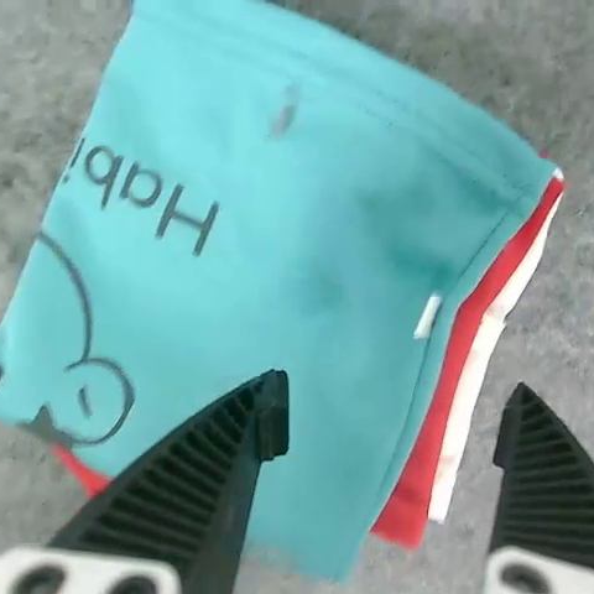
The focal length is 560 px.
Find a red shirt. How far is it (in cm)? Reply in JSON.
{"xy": [503, 280], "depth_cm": 19.8}
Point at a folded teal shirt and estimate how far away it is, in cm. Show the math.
Pixel: (269, 222)
Endpoints: (55, 188), (481, 386)
Span in the image = sqrt((481 - 55)**2 + (386 - 188)**2) = 470 px
True span ~ 17.3 cm
Depth = focal length * true span / span in the image = 560 * 17.3 / 470 = 20.6 cm
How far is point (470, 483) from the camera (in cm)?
26.6
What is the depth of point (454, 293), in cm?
19.0
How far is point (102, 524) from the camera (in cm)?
8.3
